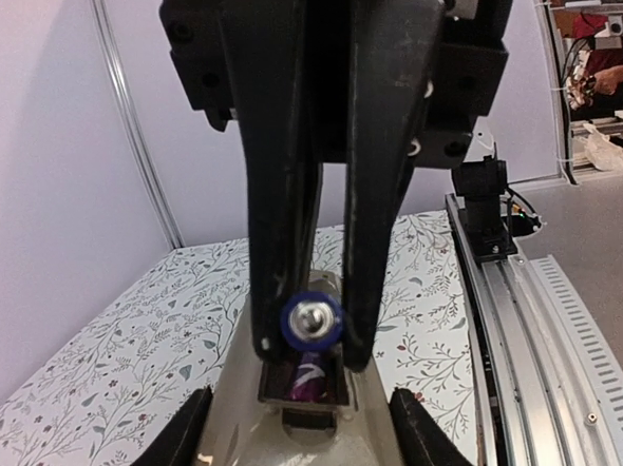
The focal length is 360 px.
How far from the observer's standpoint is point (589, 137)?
670mm

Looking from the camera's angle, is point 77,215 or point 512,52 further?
point 77,215

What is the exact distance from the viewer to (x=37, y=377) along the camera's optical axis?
48.0cm

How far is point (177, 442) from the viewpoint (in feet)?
0.216

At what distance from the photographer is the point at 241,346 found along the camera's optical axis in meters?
0.103

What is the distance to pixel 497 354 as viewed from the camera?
1.084ft

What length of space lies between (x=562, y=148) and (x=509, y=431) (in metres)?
0.662

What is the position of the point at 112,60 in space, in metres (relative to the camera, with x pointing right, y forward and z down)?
(-0.535, 0.792, -0.465)

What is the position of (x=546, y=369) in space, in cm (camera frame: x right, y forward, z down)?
(23.0, 28.5, 13.4)

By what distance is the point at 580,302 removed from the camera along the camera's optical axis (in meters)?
0.345

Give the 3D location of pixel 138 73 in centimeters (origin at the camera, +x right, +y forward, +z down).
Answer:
(-45.5, 81.2, -42.2)

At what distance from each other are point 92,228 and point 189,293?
298 millimetres

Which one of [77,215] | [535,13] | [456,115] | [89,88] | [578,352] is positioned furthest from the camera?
[89,88]

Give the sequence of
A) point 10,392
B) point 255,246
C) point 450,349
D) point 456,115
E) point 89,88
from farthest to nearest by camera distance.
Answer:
point 89,88 > point 10,392 > point 450,349 > point 456,115 > point 255,246

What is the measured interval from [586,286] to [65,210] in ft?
3.057

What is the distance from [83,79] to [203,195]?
0.445m

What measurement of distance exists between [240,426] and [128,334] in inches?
23.56

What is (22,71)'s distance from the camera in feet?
1.773

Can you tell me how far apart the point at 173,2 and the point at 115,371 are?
21.43 inches

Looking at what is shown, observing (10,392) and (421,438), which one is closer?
(421,438)

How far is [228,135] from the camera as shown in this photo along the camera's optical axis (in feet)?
2.714

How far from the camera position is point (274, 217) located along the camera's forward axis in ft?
0.201
